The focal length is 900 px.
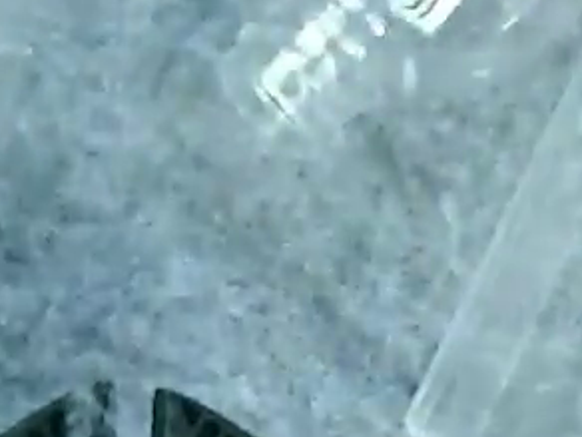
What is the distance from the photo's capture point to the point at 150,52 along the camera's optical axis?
0.135m

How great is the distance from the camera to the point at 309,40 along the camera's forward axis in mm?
142

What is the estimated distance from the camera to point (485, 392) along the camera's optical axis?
144 mm

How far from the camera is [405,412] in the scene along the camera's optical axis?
140 mm

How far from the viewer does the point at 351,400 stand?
13.8 centimetres

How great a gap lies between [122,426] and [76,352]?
0.042 ft

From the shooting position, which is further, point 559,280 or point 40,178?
point 559,280

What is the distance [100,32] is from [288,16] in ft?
0.096

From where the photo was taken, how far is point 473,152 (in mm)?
148

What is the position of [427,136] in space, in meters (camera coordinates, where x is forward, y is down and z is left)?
(0.146, -0.013, -0.021)

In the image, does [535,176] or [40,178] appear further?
[535,176]

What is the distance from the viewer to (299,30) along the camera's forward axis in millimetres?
142

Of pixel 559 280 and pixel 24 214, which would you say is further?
pixel 559 280

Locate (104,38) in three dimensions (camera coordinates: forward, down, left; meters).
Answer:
(0.134, -0.027, 0.028)

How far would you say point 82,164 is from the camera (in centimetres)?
13.1

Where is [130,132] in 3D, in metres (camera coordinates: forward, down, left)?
(0.133, -0.013, 0.024)

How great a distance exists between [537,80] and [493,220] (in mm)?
24

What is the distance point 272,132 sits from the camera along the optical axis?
0.456 ft

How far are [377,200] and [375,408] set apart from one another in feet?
0.105

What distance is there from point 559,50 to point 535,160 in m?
0.019
